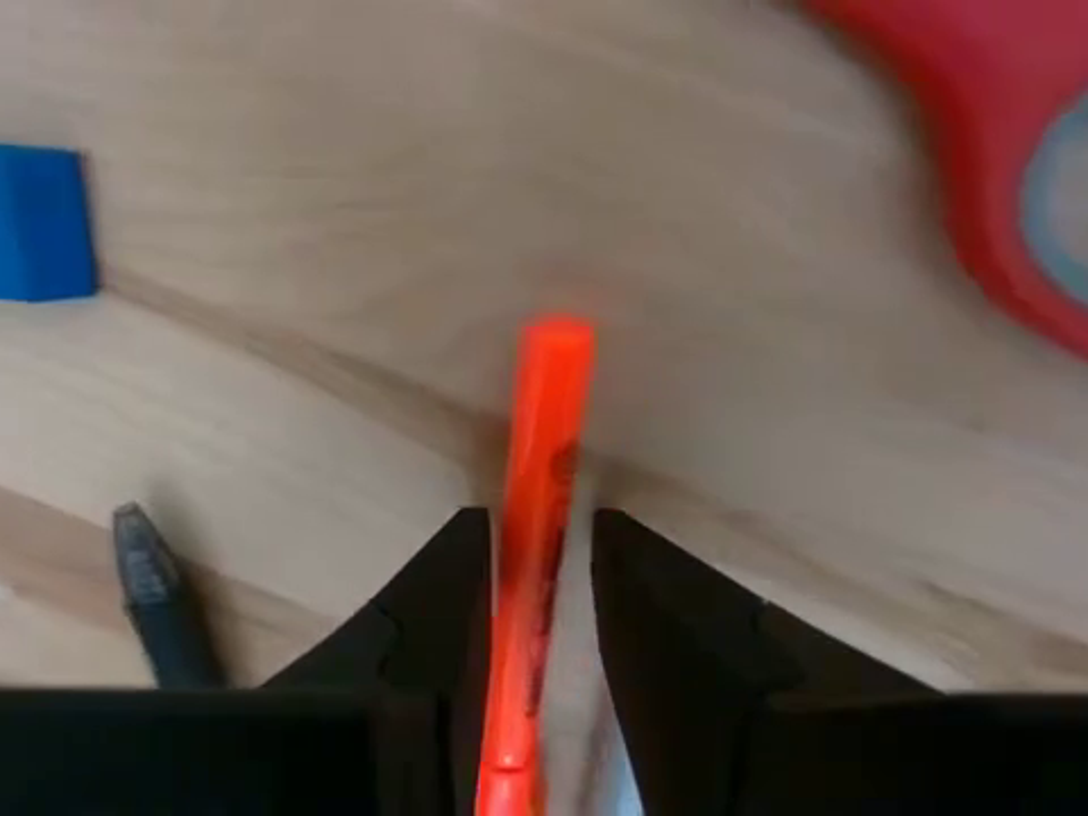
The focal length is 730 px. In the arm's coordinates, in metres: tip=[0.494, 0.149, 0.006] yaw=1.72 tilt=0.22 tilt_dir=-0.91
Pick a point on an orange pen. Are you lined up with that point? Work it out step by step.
Orange pen: at (538, 454)
Where the gripper would land: (535, 535)
Offset right in the picture ~ -0.001 m
Offset up in the picture ~ 0.014 m
Picture right, in the arm's axes = (cos(yaw), sin(yaw)) = (cos(1.72), sin(1.72)) = (-0.149, 0.989)
Picture up, in the arm's axes = (-sin(yaw), cos(yaw)) = (-0.989, -0.149)
Move = offset right * picture right + offset up * picture up = -0.001 * (-0.149, 0.989) + 0.014 * (-0.989, -0.149) = (-0.014, -0.003) m
Goal = tip + move = (0.494, 0.149) + (-0.014, -0.003) = (0.480, 0.146) m
Distance to move = sqrt((-0.014)**2 + (-0.003)**2) = 0.014 m
Lined up (within 0.02 m)? 0.014 < 0.02, so yes
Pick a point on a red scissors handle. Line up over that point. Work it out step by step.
Red scissors handle: at (1018, 182)
Where the gripper would land: (535, 535)
Offset right in the picture ~ 0.050 m
Offset up in the picture ~ 0.052 m
Picture right, in the arm's axes = (cos(yaw), sin(yaw)) = (cos(1.72), sin(1.72)) = (-0.149, 0.989)
Picture up, in the arm's axes = (-sin(yaw), cos(yaw)) = (-0.989, -0.149)
Move = offset right * picture right + offset up * picture up = 0.050 * (-0.149, 0.989) + 0.052 * (-0.989, -0.149) = (-0.059, 0.042) m
Goal = tip + move = (0.494, 0.149) + (-0.059, 0.042) = (0.435, 0.191) m
Distance to move = sqrt((-0.059)**2 + 0.042**2) = 0.072 m
Already lined up (within 0.02 m)? 0.072 >= 0.02, so no
